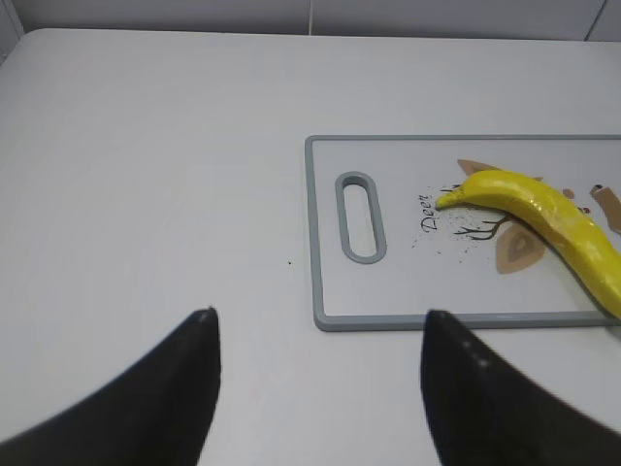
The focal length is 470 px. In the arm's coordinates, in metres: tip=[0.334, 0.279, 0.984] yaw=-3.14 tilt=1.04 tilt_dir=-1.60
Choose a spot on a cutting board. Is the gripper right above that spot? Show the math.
Cutting board: pixel (320, 291)
Spot straight below the gripper: below the image
Error right in the image: about 0.015 m
Error up in the image: about 0.149 m
Image right, in the arm's axes = (cos(yaw), sin(yaw)) = (cos(-3.14), sin(-3.14)) = (-1.000, -0.002)
Image up, in the arm's axes = (-sin(yaw), cos(yaw)) = (0.002, -1.000)
Move = error right * image right + error up * image up = 0.015 * (-1.000, -0.002) + 0.149 * (0.002, -1.000) = (-0.015, -0.149) m
Target = tip + move = (0.334, 0.279) + (-0.015, -0.149) = (0.319, 0.130) m
Distance to move = sqrt((-0.015)^2 + (-0.149)^2) = 0.150 m
Lined up (within 0.02 m)? 0.150 >= 0.02, so no
